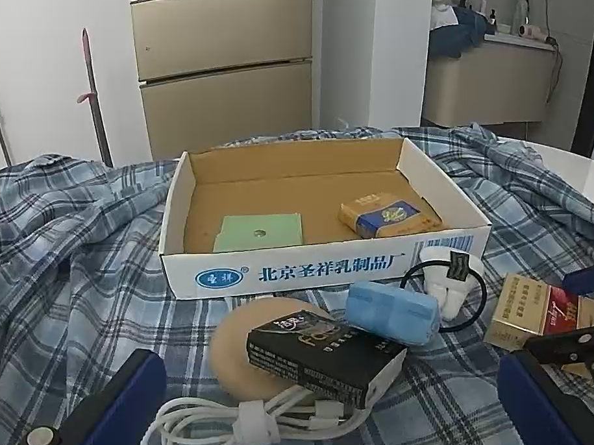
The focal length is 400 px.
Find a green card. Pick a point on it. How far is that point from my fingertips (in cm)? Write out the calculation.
Where the fingertips would meet: pixel (332, 340), depth ~ 13.1 cm
Green card: pixel (259, 232), depth ~ 32.6 cm
Ahead = object depth - fingertip depth = 32.6 - 13.1 = 19.5 cm
Right of the fingertips ~ -6.1 cm
Down from the fingertips ~ -3.8 cm
Straight-line distance = sqrt(ahead**2 + right**2 + down**2) = sqrt(19.5**2 + (-6.1)**2 + (-3.8)**2) = 20.8 cm
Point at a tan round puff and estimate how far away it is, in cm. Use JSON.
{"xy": [236, 351], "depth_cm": 21.3}
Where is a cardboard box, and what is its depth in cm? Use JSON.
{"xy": [327, 266], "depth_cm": 27.1}
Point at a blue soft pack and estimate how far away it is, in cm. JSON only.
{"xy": [393, 312], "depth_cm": 17.8}
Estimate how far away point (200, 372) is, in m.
0.220
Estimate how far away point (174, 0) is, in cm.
88.4
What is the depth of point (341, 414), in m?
0.191
